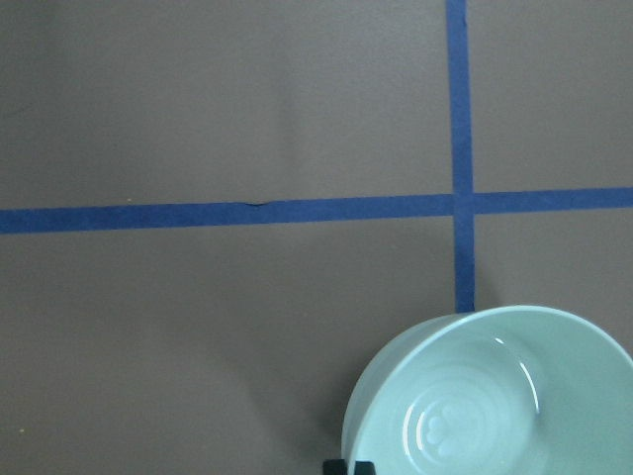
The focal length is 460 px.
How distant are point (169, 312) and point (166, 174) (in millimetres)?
59

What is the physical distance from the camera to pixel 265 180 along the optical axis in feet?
0.660

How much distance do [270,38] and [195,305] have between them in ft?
0.394

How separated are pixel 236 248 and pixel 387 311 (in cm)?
7.4

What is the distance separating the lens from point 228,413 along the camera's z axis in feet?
0.670

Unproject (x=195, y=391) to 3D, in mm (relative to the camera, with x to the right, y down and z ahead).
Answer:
(-53, 67, 202)

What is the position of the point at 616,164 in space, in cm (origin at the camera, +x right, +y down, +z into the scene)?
(14.6, -3.6, 22.2)

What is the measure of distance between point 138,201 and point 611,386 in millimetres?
208

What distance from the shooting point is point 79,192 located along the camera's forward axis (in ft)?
0.628

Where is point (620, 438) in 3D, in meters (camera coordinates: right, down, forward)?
(0.122, 0.080, 0.183)

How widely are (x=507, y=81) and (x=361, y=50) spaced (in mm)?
70

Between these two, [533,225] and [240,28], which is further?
[533,225]

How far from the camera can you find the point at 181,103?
0.639ft

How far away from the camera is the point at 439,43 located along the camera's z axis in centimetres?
20.8

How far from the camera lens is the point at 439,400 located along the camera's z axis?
209 mm

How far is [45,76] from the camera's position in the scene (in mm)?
187

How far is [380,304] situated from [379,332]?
0.50 inches

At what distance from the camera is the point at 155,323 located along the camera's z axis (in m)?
0.198

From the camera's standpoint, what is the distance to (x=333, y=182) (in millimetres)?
205
